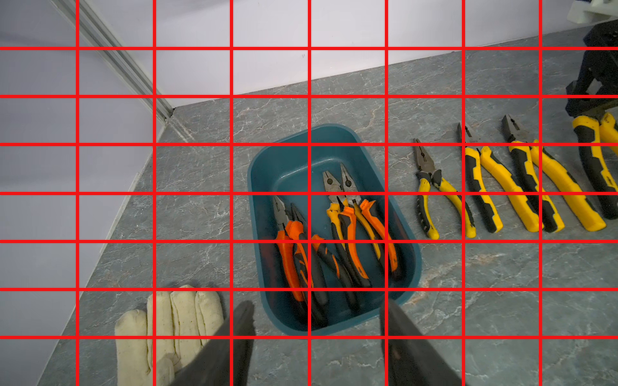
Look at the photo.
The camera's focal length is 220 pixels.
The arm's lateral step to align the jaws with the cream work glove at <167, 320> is 0.184 m to the left.
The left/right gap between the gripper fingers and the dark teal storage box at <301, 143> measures 0.017 m to the left.
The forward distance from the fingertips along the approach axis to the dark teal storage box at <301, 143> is 0.271 m.
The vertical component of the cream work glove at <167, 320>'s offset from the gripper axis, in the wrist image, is 0.175 m down.
